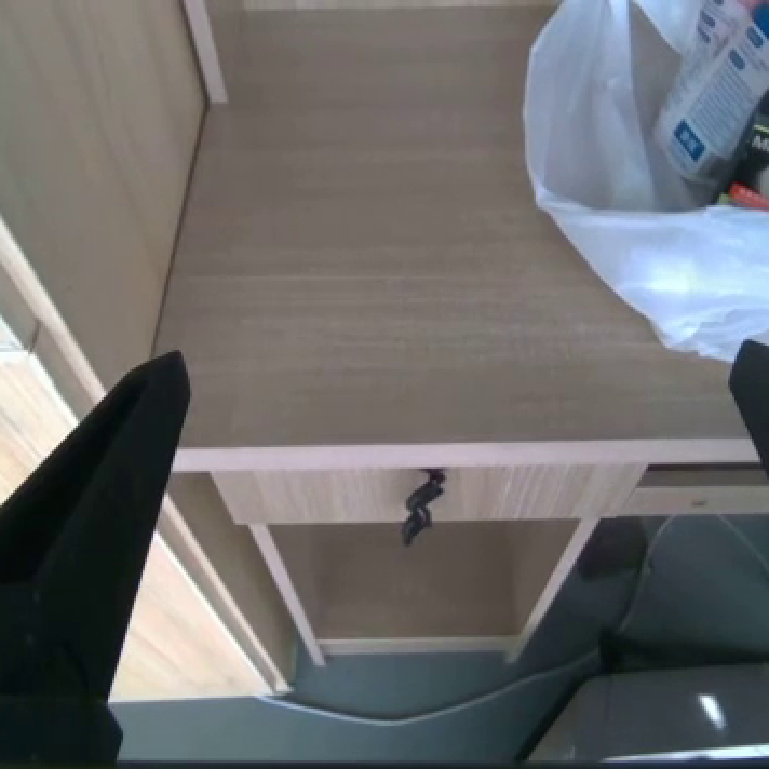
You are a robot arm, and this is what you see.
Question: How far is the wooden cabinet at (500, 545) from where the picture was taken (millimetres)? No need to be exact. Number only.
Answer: 1012

